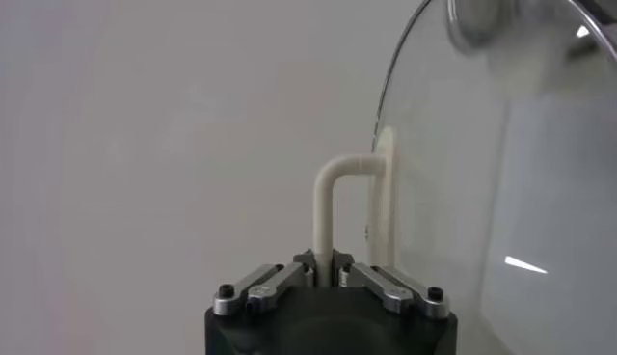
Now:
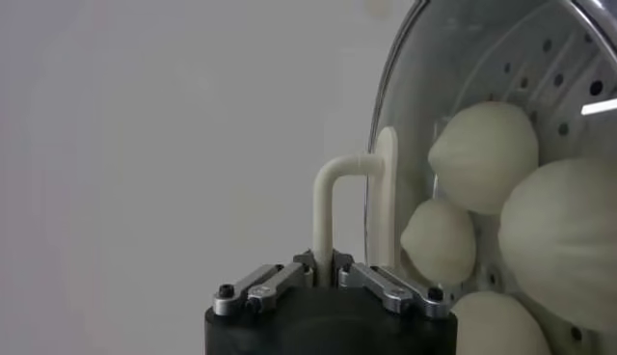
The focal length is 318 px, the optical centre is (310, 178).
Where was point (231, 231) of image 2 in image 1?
[305, 49]
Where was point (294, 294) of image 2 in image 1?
on the gripper
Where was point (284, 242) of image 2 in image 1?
[353, 64]
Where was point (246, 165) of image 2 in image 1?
out of view
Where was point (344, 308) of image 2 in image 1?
on the gripper
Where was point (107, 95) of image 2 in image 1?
out of view
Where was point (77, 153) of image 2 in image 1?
out of view
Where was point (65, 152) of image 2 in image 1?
out of view
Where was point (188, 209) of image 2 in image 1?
[267, 26]
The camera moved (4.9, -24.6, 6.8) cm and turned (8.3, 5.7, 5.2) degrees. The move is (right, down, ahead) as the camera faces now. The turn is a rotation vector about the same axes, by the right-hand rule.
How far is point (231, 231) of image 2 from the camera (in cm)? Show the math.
Match in image 1: (305, 49)
Lens distortion: small
Corrected for the turn = (305, 49) rotated by (-8.3, -5.7, -5.2) degrees = (265, 102)
Disparity in y = 102 - 231 = -129 px
Pixels from centre = 102 - 178 = -76 px
Depth = (focal length * move down - pixels from centre * move ahead) / disparity = (318 * (-24.6) - (-76) * 6.8) / (-129) = (-7822.8 - (-516.8)) / (-129) = -7306 / (-129) = 56.6 cm
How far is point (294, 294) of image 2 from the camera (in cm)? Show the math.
Match in image 1: it moves with the camera, so can't triangulate
Depth by eye ≈ 16.6 cm
